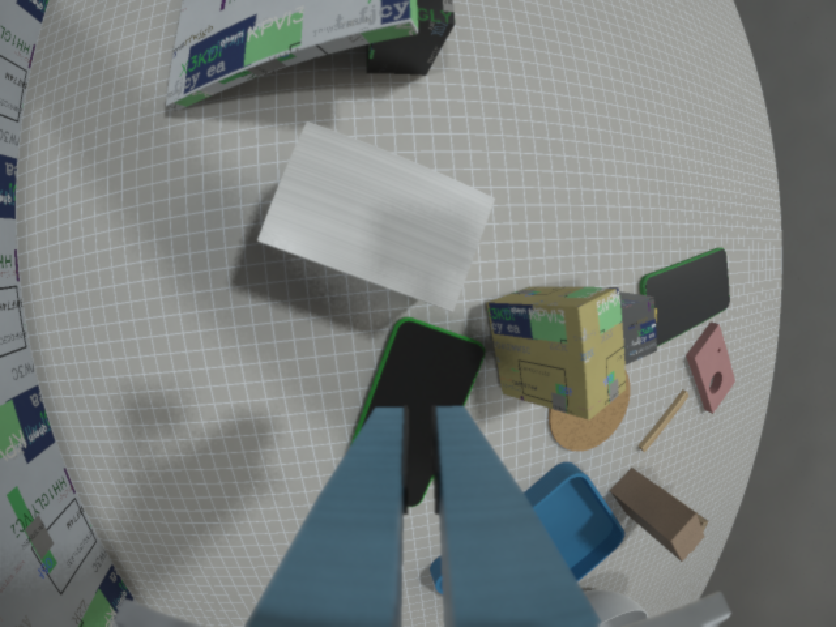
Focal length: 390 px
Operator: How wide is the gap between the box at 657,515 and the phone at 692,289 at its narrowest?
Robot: ~13 centimetres
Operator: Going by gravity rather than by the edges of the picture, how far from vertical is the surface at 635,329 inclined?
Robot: ~90°
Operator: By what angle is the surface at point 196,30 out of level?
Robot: ~28°
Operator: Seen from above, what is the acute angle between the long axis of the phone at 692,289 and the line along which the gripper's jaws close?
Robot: ~14°
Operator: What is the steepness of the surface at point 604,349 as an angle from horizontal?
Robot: ~19°
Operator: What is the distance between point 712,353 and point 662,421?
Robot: ~10 centimetres
